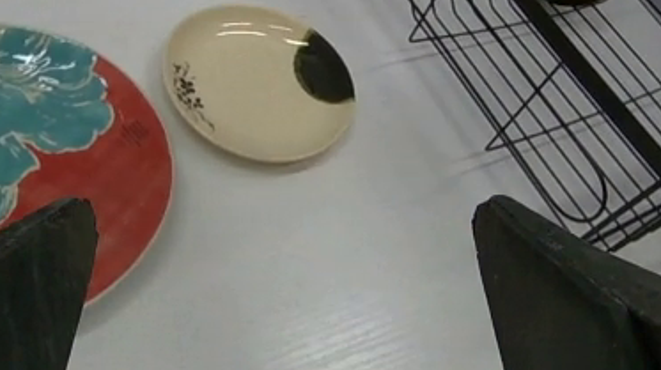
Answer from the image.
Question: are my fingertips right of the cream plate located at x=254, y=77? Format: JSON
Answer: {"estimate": true}

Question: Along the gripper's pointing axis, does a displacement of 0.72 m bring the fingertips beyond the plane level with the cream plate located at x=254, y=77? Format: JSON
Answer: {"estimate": true}

